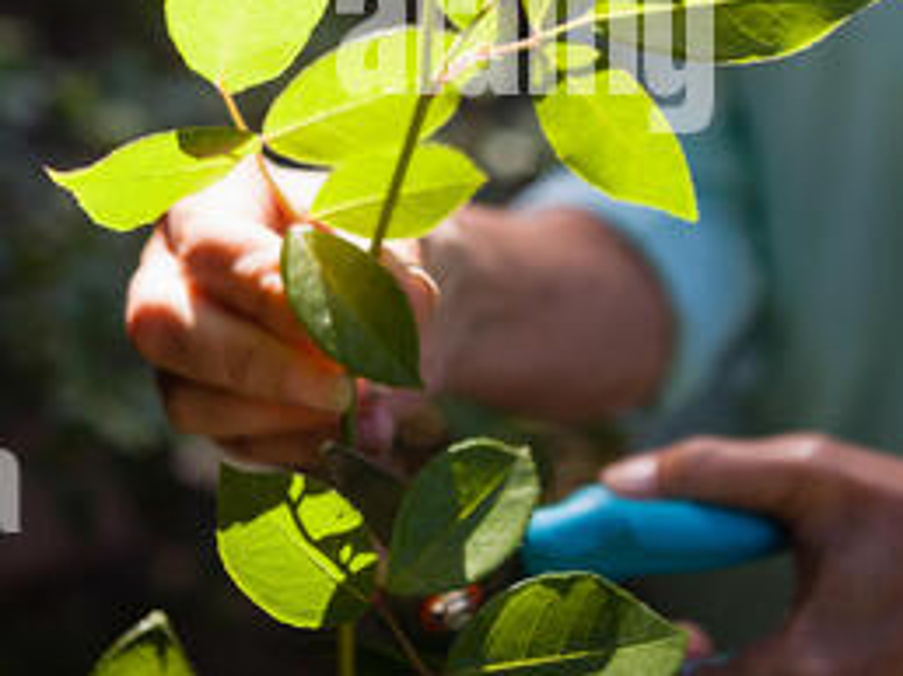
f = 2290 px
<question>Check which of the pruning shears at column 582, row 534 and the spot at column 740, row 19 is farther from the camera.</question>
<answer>The pruning shears at column 582, row 534.</answer>
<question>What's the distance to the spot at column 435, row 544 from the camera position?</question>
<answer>~21.6 in.</answer>
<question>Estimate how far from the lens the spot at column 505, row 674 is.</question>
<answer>~21.6 in.</answer>
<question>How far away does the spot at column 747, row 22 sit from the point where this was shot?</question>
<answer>~20.8 in.</answer>
